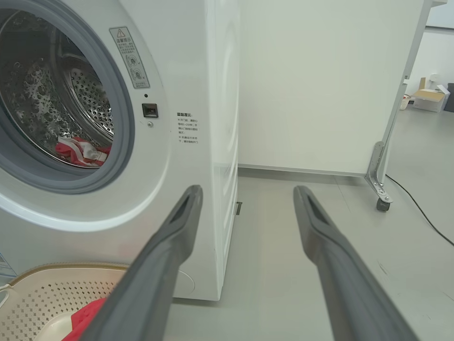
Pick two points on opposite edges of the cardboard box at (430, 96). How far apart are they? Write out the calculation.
True size ≈ 31.9 cm
Edge pixels: (416, 91), (445, 103)
Apparent size = sqrt((445 - 416)^2 + (103 - 91)^2) = 31 px
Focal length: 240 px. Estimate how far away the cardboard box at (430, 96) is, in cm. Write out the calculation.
Distance = focal length * true size / apparent size = 240 * 31.9 / 31 = 247.0 cm
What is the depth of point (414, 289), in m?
0.585
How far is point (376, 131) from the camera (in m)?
0.876
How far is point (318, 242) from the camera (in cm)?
7.7
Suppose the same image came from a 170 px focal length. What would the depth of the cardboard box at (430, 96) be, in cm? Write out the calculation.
Distance = focal length * true size / apparent size = 170 * 31.9 / 31 = 174.9 cm
